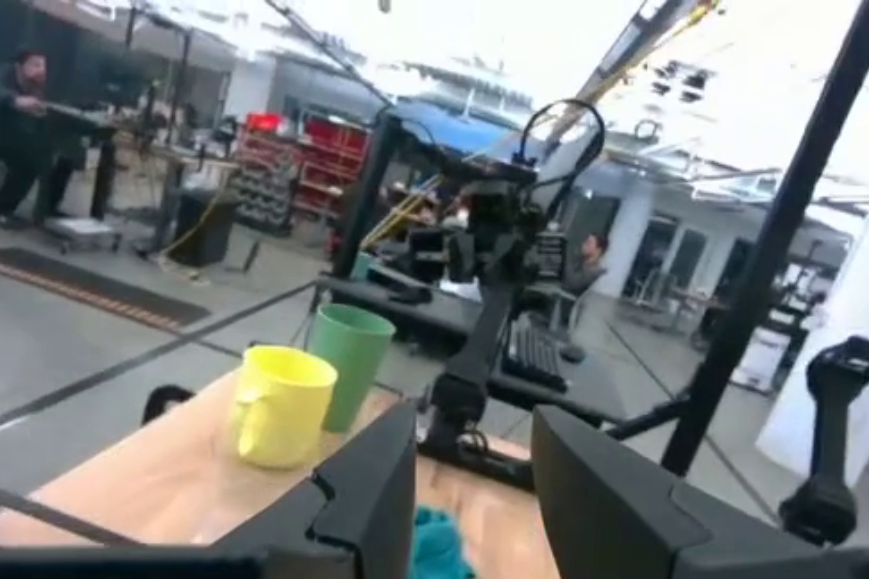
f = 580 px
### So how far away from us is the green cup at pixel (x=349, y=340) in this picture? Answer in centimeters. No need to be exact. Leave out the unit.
62

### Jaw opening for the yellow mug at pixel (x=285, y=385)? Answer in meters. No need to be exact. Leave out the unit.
0.08

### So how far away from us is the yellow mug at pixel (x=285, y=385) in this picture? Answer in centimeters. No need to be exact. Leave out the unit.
49

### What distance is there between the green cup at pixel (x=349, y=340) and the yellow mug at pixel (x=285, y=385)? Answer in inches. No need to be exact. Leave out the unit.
6

